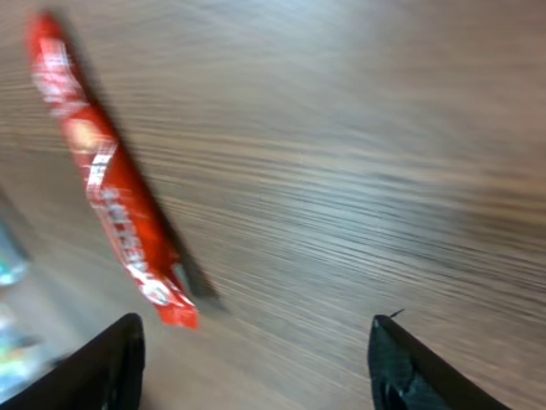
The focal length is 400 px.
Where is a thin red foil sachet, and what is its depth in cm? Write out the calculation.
Position in the image: (118, 192)
Edges: (31, 24), (186, 326)
Size in pixels = sqrt((186 - 31)**2 + (326 - 24)**2) = 339 px
Actual size ~ 15.7 cm
Depth = focal length * actual size / size in pixels = 400 * 15.7 / 339 = 18.5 cm
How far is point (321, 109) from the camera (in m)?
0.106
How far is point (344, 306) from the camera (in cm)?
14.0
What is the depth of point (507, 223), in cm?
9.1
